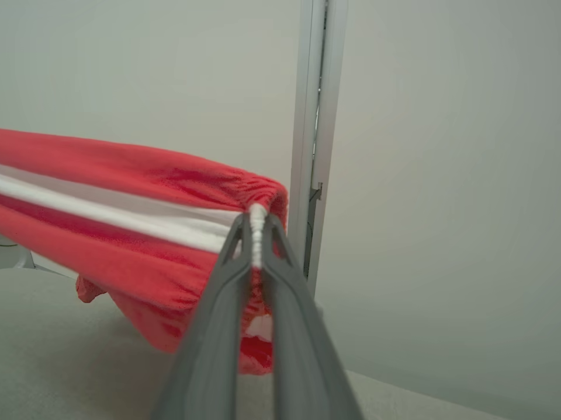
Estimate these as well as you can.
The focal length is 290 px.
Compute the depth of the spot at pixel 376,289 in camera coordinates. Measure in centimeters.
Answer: About 56.1 cm from the camera.
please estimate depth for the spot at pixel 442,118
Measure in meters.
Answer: The spot at pixel 442,118 sits about 0.426 m away.
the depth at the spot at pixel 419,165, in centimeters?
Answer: Around 46.1 cm.
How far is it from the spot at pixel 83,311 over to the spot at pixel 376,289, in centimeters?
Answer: The distance is about 49.3 cm.
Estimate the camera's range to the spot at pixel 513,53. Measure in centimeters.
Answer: Close to 37.8 cm.
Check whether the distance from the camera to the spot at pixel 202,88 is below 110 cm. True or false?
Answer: true
